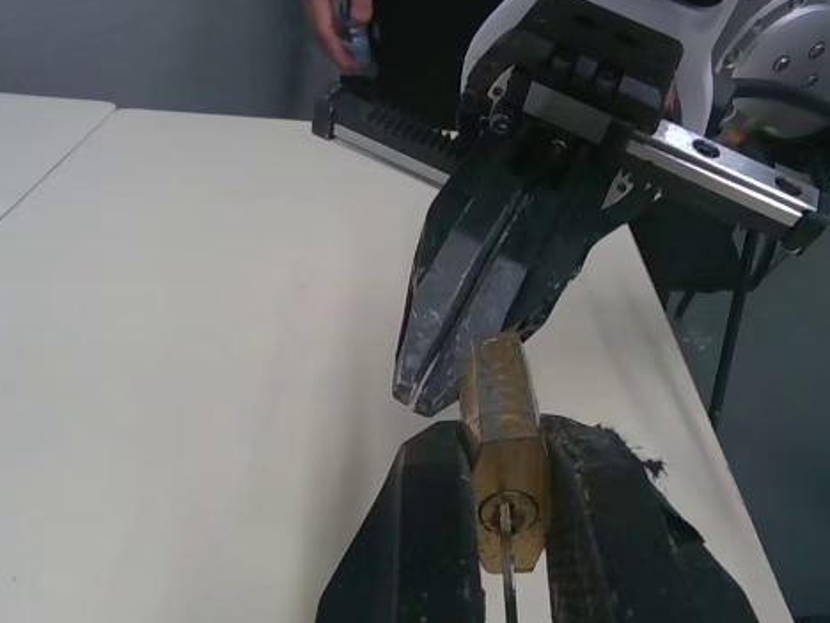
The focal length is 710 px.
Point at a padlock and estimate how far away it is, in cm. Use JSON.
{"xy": [502, 449], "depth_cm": 9.0}
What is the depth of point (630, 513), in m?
0.072
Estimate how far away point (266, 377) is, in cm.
32.4
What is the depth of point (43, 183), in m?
0.461
